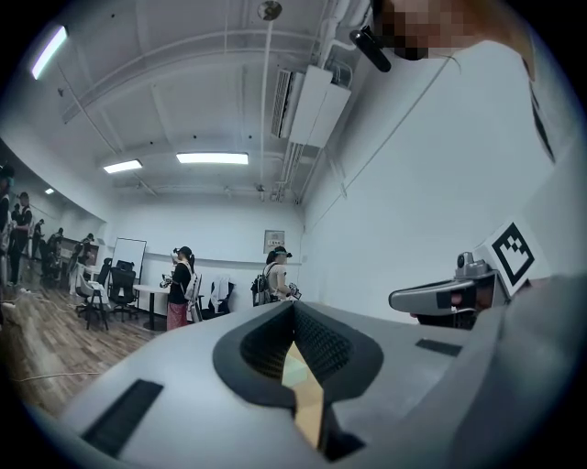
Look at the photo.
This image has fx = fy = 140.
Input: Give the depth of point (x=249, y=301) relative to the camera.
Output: About 273.3 centimetres from the camera.
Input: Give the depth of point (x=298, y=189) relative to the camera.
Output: About 324.6 centimetres from the camera.
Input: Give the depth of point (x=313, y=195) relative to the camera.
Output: About 286.0 centimetres from the camera.
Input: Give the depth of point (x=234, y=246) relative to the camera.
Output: About 299.7 centimetres from the camera.
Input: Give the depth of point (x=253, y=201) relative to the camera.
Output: About 339.7 centimetres from the camera.
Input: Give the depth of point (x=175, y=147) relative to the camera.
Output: About 204.9 centimetres from the camera.
